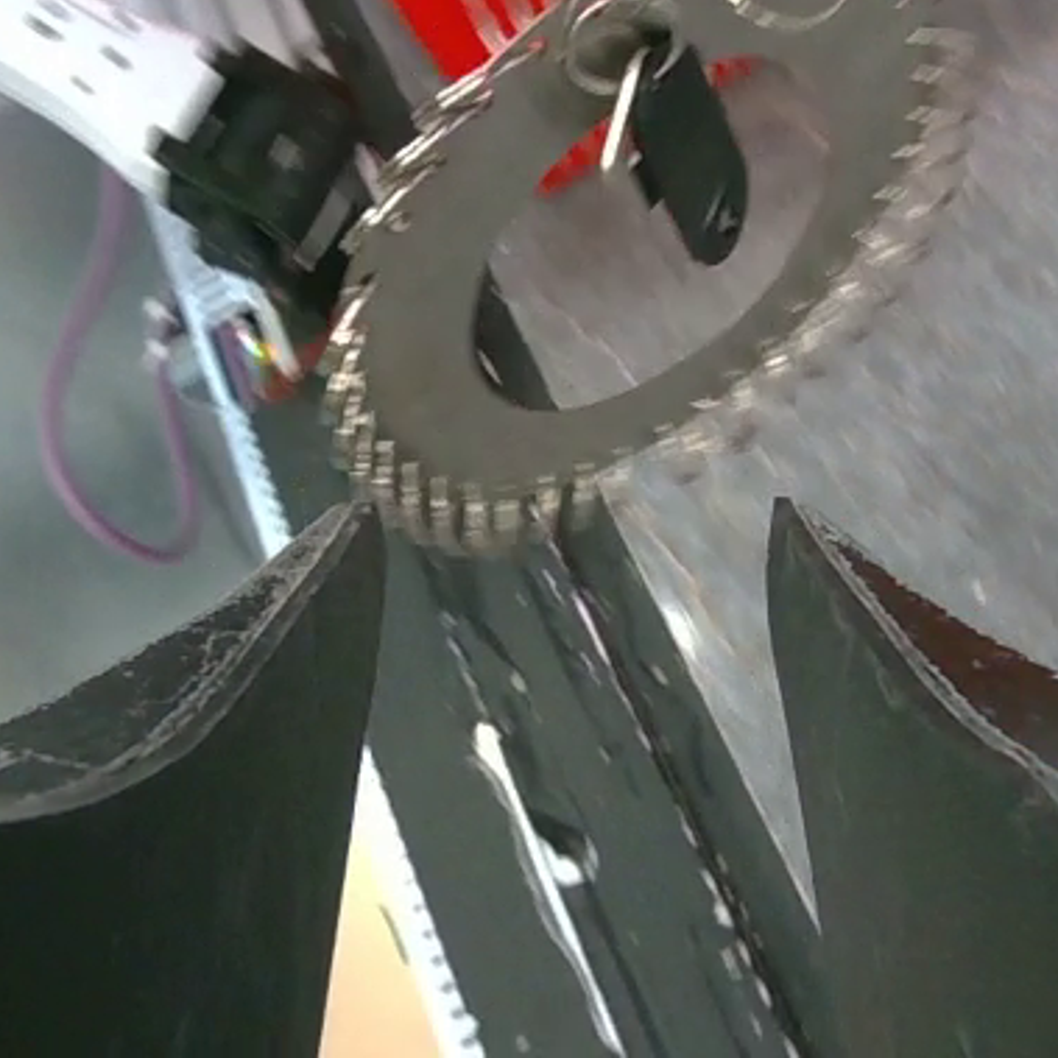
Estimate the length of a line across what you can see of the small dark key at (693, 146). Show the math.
Actual span ≈ 1.5 cm
Endpoints: (634, 171), (729, 132)
Apparent span = sqrt((729 - 634)^2 + (171 - 132)^2) = 103 px
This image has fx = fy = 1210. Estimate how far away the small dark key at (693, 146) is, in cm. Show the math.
Distance = focal length * actual span / apparent span = 1210 * 1.5 / 103 = 17.6 cm
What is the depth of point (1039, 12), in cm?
61.1
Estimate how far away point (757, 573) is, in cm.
52.9
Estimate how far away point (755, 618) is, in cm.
52.1
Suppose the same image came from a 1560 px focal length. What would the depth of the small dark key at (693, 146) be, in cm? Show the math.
Distance = focal length * actual span / apparent span = 1560 * 1.5 / 103 = 22.7 cm
